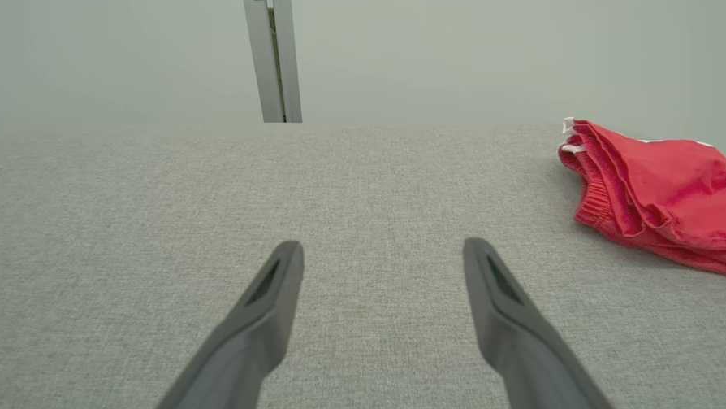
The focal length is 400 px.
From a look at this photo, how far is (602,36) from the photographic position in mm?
685

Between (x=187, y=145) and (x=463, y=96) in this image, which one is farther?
(x=463, y=96)

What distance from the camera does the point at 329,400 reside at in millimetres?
187

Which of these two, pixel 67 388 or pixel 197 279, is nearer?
pixel 67 388

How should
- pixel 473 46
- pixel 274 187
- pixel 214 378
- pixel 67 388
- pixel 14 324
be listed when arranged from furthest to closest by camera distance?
pixel 473 46 → pixel 274 187 → pixel 14 324 → pixel 67 388 → pixel 214 378

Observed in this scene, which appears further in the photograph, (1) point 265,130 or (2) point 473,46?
(2) point 473,46

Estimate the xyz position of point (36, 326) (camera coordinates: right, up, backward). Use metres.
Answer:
(-0.182, -0.068, -0.220)

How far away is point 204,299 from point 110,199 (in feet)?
0.492

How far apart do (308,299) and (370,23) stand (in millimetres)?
586

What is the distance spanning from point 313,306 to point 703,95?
86.8 centimetres

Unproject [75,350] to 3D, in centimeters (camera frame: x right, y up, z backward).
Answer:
(-15.2, -7.7, -20.8)

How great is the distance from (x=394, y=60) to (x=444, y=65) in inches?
3.55

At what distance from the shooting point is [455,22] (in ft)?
2.249

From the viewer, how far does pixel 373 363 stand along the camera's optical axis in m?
0.202

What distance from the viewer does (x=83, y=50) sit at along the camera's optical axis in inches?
28.67

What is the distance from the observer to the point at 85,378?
195 millimetres

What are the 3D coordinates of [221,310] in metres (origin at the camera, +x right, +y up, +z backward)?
(-0.080, -0.061, -0.227)

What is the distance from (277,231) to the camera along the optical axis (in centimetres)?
28.3

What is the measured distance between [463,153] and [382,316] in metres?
0.226

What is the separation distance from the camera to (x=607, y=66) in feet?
2.331

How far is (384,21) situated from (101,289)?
60.8cm

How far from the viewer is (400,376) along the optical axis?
7.73 inches

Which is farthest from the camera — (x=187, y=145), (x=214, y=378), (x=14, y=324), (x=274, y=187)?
(x=187, y=145)
